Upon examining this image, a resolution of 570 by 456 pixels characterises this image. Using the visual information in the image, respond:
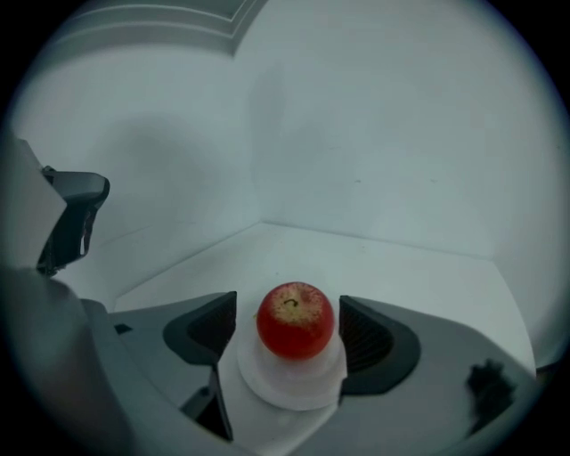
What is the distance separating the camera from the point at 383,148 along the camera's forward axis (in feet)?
0.748

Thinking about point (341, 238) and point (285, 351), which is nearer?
point (285, 351)

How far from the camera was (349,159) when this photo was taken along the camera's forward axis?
0.940 ft

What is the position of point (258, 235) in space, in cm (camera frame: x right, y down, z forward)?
(-9.6, 3.0, 47.1)

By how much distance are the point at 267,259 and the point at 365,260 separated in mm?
228

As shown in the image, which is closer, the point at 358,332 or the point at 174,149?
the point at 358,332

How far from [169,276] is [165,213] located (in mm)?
192

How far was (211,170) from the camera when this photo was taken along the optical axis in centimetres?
42.2

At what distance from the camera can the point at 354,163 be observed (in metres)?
0.282

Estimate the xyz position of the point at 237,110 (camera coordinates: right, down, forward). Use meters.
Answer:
(-0.200, -0.482, 0.437)

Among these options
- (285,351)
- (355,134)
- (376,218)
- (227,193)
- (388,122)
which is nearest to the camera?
(285,351)

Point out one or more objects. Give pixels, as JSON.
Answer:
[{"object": "apple", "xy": [295, 321]}]

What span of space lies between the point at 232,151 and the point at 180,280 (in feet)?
1.560

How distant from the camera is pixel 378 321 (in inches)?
1.76

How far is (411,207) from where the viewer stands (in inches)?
9.17

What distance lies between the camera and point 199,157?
1.255 ft

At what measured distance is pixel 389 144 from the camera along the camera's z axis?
8.53 inches

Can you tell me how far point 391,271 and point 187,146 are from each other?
2.116 feet
